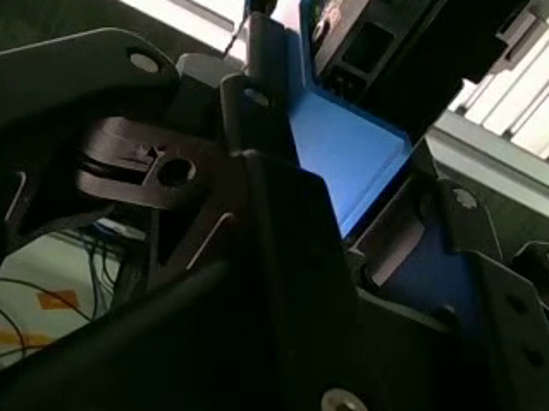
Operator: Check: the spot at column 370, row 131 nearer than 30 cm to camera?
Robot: yes
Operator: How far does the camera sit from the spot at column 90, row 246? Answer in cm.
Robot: 140.3 cm
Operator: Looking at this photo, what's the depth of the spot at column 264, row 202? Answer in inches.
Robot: 3.5 in
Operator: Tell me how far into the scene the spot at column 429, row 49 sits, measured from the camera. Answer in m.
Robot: 0.120 m
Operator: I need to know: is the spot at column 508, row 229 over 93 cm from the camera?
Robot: yes
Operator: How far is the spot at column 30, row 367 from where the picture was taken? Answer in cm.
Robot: 6.3 cm
